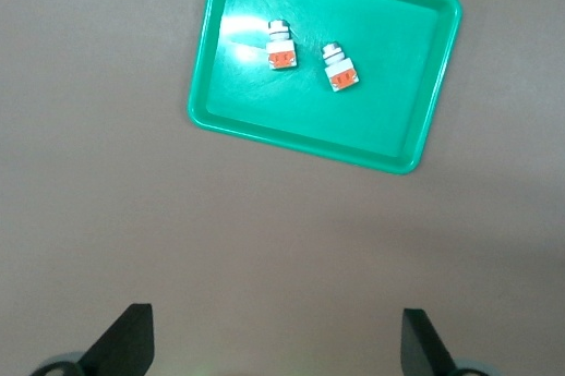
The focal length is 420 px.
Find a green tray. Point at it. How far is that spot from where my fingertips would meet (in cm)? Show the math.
Where the fingertips would meet: at (277, 333), depth ≈ 16.4 cm
Green tray: at (388, 116), depth ≈ 61.4 cm
Forward = object depth − fingertip depth = 61.4 − 16.4 = 45.0 cm
Right of the fingertips ≈ 13.3 cm
Down from the fingertips ≈ -14.6 cm
Total distance = √(forward² + right² + down²) = √(45.0² + 13.3² + (-14.6)²) = 49.1 cm
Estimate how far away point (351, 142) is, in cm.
62.4
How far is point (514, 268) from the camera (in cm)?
65.9
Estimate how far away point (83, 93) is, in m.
0.62
